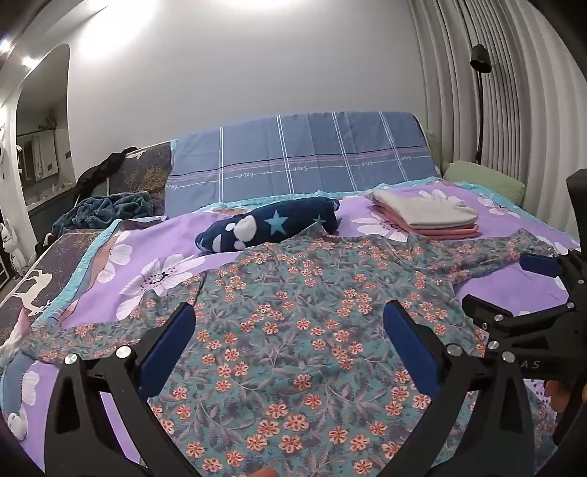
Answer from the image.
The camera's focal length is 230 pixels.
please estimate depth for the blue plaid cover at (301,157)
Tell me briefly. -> 41.1 inches or so.
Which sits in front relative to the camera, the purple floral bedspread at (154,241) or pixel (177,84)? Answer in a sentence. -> The purple floral bedspread at (154,241) sits closer.
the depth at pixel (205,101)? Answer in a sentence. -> I'd say 43.9 inches.
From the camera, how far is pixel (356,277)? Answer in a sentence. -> I'd say 14.4 inches.
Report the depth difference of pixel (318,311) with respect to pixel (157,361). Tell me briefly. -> Around 9.5 inches deeper.
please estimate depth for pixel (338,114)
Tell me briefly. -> Approximately 43.8 inches.
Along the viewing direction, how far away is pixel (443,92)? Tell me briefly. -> Roughly 41.3 inches from the viewpoint.
